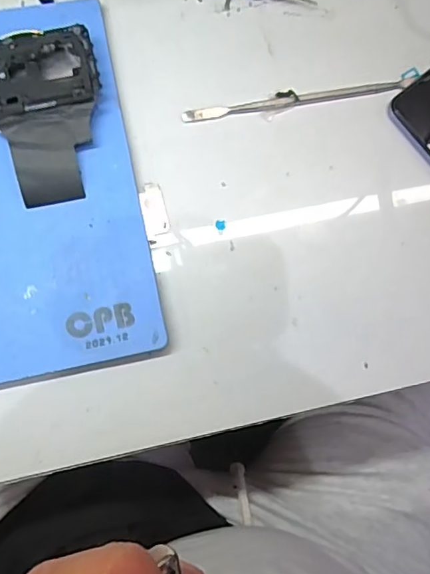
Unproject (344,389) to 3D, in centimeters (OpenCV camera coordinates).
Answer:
(7.6, 6.0, 29.7)

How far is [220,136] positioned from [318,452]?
1.014 feet

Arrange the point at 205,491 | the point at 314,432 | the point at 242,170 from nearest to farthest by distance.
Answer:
the point at 242,170
the point at 205,491
the point at 314,432

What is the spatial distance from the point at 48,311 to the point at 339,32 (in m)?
0.258

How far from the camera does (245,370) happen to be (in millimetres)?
301

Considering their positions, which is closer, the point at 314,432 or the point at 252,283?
the point at 252,283

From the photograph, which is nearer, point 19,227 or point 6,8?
point 19,227

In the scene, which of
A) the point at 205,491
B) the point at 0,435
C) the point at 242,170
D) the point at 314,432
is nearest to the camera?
the point at 0,435

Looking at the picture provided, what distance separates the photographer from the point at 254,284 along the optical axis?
310 millimetres

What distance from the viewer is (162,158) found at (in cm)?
31.8

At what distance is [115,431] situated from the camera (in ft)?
0.950

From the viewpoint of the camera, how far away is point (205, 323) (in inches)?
12.02

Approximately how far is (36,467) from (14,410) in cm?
3.4

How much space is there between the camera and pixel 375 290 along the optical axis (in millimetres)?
314

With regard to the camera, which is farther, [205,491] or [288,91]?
[205,491]

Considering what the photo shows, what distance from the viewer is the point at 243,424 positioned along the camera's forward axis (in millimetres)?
294

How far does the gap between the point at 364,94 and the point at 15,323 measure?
0.844ft

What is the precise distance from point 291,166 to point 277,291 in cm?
8.1

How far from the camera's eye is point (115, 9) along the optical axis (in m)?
0.334

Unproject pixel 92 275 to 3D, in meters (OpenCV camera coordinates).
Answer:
(-0.070, -0.007, 0.295)

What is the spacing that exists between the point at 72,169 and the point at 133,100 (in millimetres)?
61

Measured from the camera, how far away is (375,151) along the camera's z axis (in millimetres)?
324

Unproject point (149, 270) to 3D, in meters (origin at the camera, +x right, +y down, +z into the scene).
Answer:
(-0.038, -0.010, 0.296)
